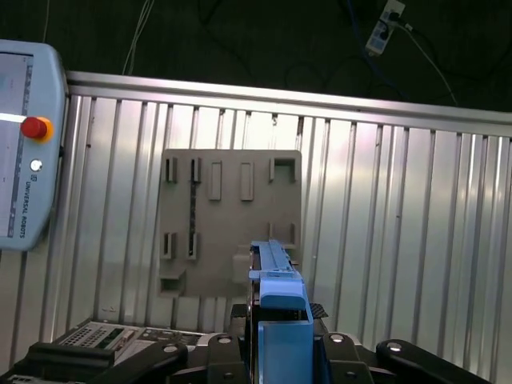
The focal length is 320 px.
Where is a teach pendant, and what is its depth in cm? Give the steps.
Position in the image: (24, 153)
Edge pixels: (33, 42), (33, 246)
Size in the image = 246 - 42 = 204 px
Actual size ≈ 28.8 cm
Distance = focal length * actual size / size in the image = 320 * 28.8 / 204 = 45.2 cm
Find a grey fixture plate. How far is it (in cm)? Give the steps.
Position in the image: (228, 217)
Edge pixels: (230, 150), (230, 296)
Size in the image = 296 - 150 = 146 px
Actual size ≈ 21.4 cm
Distance = focal length * actual size / size in the image = 320 * 21.4 / 146 = 46.9 cm
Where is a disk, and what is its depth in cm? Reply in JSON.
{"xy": [280, 300], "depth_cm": 12.5}
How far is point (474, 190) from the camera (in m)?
0.472
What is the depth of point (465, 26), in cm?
131.7
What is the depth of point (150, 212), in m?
0.478
